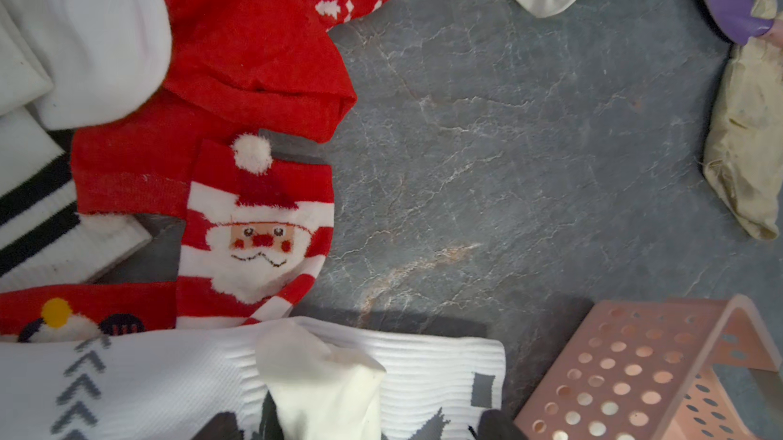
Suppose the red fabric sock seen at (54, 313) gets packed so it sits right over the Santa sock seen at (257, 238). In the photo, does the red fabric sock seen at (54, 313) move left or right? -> Right.
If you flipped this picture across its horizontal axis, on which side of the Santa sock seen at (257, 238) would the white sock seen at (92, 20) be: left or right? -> Left.
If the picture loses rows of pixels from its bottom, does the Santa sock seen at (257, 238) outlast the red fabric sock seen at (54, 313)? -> Yes.
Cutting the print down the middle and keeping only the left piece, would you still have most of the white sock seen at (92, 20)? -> Yes.
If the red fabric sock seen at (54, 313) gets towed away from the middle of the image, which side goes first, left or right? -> Left.
